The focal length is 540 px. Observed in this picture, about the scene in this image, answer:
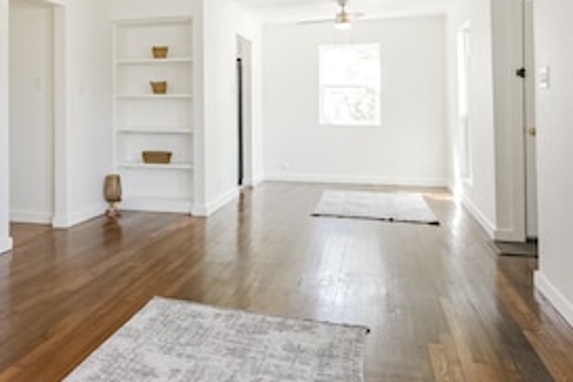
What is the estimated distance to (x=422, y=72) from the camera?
26.3 feet

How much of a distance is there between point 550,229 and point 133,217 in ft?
12.6

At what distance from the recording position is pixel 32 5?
4856mm

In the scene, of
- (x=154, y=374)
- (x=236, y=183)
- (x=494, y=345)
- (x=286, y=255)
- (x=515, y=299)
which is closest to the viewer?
(x=154, y=374)

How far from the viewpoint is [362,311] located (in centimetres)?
344

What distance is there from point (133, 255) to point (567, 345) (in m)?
2.88

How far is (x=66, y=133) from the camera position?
16.6 feet

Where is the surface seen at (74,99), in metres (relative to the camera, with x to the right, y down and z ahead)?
(-2.14, -0.91, 5.11)

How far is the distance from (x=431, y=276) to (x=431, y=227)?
1558 millimetres

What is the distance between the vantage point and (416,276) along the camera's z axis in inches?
163

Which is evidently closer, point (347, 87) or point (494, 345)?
point (494, 345)

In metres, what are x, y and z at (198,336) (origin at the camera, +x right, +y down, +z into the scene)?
(-0.48, 0.73, 2.93)

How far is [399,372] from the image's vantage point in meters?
2.74

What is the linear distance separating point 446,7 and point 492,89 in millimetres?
2766

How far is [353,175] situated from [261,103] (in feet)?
5.73

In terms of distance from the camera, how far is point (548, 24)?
3.41 metres

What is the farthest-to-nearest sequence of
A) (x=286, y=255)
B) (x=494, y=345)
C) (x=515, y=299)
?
1. (x=286, y=255)
2. (x=515, y=299)
3. (x=494, y=345)

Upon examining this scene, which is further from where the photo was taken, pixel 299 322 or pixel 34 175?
pixel 34 175

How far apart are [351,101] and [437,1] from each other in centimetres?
202

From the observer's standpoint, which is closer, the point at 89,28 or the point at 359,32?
the point at 89,28

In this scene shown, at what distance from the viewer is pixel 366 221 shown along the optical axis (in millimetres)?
5844

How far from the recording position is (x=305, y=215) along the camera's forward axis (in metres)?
6.09

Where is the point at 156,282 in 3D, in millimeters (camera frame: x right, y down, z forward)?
(-905, 596, 3742)
